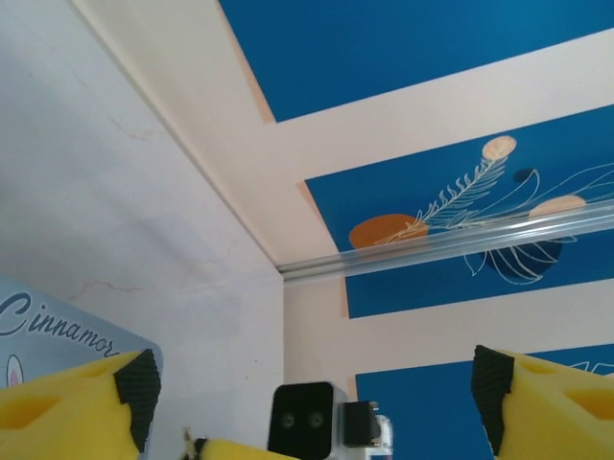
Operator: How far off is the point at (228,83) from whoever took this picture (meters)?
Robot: Estimated at 0.476 m.
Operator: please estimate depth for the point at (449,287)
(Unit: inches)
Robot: 29.7 in.
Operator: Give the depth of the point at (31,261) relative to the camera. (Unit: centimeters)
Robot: Close to 26.9 cm.
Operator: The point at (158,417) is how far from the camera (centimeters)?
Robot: Somewhere near 36.1 cm.
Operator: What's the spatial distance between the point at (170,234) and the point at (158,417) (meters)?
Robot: Estimated: 0.195 m.
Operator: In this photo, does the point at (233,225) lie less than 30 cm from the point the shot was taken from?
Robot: no
